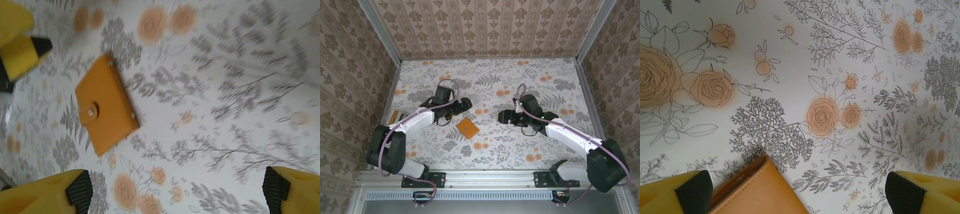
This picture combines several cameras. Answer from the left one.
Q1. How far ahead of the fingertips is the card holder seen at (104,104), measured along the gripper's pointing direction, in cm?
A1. Approximately 17 cm

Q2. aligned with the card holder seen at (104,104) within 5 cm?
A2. No

